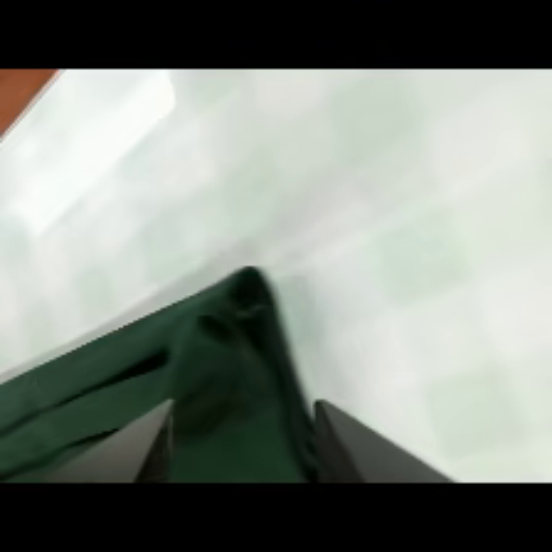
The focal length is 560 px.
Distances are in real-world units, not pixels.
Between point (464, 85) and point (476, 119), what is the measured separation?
0.017 meters

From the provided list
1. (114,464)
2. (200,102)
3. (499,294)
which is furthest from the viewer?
(200,102)

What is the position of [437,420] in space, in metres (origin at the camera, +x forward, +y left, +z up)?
(0.282, -0.099, -0.056)

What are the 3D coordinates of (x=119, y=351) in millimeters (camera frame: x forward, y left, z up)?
(408, 87, -32)

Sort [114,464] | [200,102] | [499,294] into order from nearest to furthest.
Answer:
1. [114,464]
2. [499,294]
3. [200,102]

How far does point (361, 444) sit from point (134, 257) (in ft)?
0.921

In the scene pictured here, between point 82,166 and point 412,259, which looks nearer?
point 412,259

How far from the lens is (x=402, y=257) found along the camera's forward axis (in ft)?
0.938

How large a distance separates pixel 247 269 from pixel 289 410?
0.286 feet

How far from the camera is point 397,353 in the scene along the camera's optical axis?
29.1 centimetres

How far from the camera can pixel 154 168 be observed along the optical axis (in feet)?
1.249

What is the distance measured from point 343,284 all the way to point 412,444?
0.297 ft

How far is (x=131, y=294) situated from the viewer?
0.407 m

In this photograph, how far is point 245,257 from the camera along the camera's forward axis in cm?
34.7

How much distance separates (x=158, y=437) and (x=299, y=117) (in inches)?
8.24

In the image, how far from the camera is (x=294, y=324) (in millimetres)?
327

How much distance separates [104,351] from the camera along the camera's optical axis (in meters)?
0.420

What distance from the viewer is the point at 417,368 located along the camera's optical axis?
0.285 m

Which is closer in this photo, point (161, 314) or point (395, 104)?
point (395, 104)

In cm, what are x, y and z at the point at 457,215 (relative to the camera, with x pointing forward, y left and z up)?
(26.8, -10.3, 4.3)

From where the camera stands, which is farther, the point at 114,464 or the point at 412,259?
the point at 412,259

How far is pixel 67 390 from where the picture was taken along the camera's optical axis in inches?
17.62

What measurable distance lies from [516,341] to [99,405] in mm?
291
